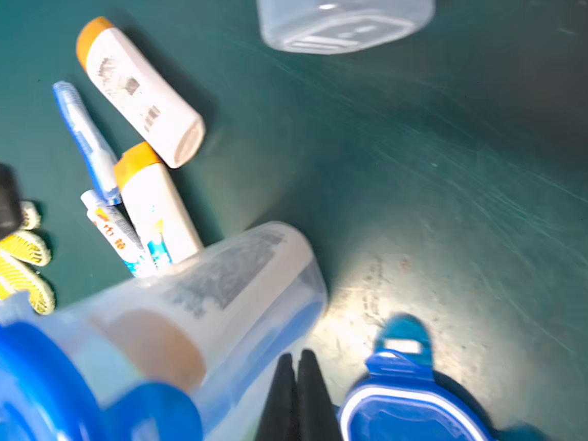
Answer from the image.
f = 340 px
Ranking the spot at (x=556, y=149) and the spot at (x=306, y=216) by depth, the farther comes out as the spot at (x=306, y=216).
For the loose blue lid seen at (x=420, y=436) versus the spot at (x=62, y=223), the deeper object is the spot at (x=62, y=223).
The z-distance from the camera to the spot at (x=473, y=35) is 6.1 inches.
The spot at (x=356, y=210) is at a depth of 7.7 inches.
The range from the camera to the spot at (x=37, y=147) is 12.7 inches.
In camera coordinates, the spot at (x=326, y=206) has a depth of 8.0 inches.
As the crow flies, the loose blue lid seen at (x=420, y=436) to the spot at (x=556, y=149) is 6.0 inches.
